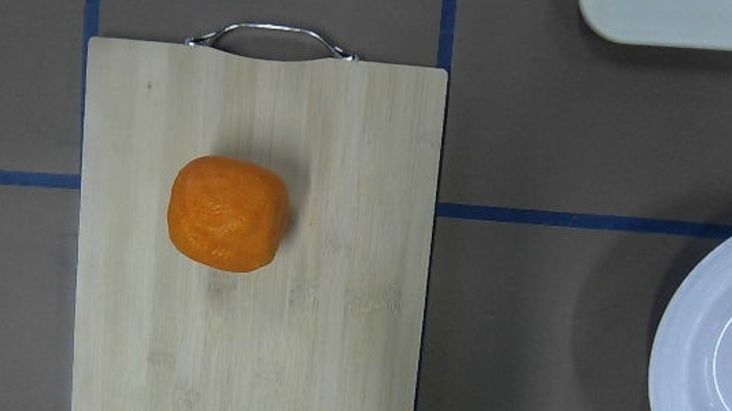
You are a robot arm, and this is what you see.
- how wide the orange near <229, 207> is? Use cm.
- 7.1cm
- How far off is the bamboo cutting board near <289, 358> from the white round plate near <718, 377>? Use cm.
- 30.6cm
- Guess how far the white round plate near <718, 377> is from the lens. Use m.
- 0.452m
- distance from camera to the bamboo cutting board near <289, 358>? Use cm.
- 44.9cm
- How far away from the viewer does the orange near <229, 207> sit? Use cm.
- 36.9cm
